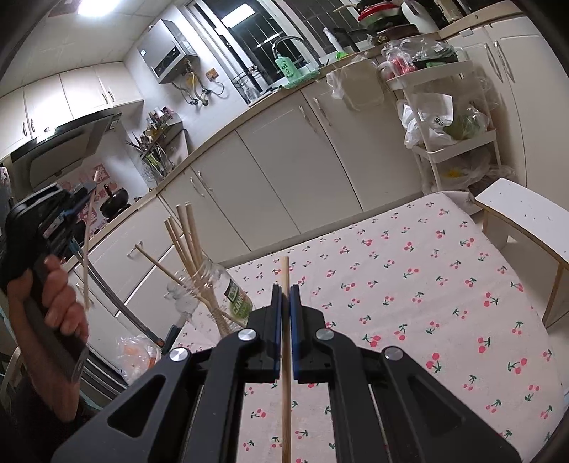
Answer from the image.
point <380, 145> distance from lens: 83.2 cm
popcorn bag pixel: Popcorn bag not visible
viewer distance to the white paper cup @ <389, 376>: Not visible
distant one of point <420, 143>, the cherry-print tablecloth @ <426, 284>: Point <420, 143>
